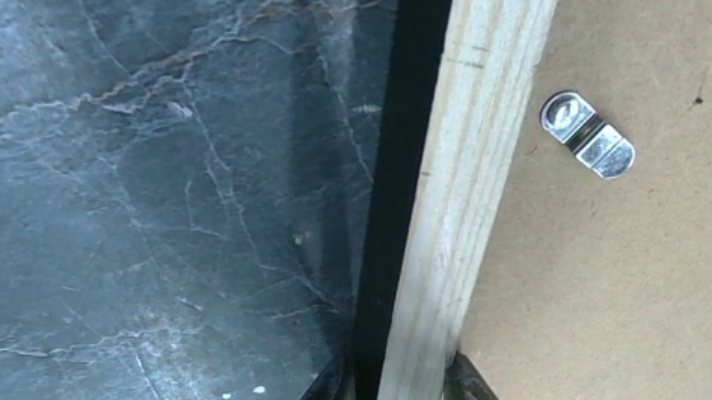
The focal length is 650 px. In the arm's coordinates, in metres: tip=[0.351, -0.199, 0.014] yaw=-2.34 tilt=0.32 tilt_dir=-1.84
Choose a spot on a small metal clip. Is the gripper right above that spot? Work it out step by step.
Small metal clip: at (573, 123)
Where the gripper would land: (400, 364)
Offset right in the picture ≈ 0.034 m
Offset up in the picture ≈ 0.055 m
Picture right, in the arm's axes = (cos(yaw), sin(yaw)) = (cos(-2.34), sin(-2.34)) = (-0.696, -0.718)
Picture up, in the arm's axes = (-sin(yaw), cos(yaw)) = (0.718, -0.696)
Move = offset right * picture right + offset up * picture up = 0.034 * (-0.696, -0.718) + 0.055 * (0.718, -0.696) = (0.016, -0.063) m
Goal = tip + move = (0.351, -0.199) + (0.016, -0.063) = (0.367, -0.262) m
Length of the move = sqrt(0.016^2 + (-0.063)^2) = 0.065 m
Lined up (within 0.02 m)? 0.065 >= 0.02, so no
